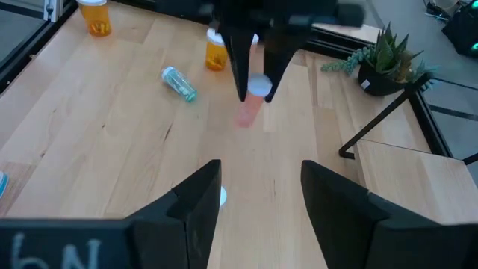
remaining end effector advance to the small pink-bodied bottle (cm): 13.6
